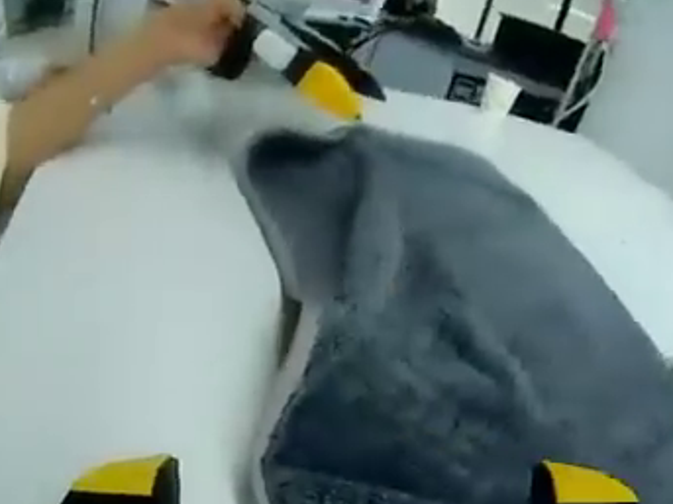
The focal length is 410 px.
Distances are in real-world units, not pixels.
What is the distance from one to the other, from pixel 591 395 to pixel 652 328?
154 millimetres

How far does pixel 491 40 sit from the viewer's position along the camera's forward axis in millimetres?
3711

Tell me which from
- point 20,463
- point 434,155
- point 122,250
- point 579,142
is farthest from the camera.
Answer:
point 579,142

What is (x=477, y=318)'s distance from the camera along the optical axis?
0.817 ft

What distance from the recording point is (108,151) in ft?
1.115

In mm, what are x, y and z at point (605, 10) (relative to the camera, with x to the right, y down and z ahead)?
(1667, -1551, 1875)

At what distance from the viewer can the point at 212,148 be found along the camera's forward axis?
0.377 meters

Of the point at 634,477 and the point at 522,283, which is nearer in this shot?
the point at 634,477

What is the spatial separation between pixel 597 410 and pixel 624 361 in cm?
6.8

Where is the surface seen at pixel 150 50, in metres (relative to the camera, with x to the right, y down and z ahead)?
(-0.167, -0.184, 0.315)

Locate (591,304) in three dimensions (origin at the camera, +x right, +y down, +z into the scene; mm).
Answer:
(208, 41, 291)

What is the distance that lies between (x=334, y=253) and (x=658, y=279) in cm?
39.6

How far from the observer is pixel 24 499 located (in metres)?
0.107

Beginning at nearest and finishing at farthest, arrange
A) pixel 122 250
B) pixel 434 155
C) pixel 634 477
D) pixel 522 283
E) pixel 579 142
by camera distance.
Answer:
pixel 634 477 < pixel 122 250 < pixel 522 283 < pixel 434 155 < pixel 579 142

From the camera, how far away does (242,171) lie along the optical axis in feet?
1.134

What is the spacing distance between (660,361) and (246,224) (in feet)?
1.123

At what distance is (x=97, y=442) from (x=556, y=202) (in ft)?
1.697

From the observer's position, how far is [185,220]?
0.276 metres

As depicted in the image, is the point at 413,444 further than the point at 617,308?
No

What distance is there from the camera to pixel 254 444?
0.158 meters

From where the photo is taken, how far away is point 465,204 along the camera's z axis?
0.376 metres

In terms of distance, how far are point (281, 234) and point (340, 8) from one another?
41.7cm

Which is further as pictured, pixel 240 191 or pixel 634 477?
pixel 240 191
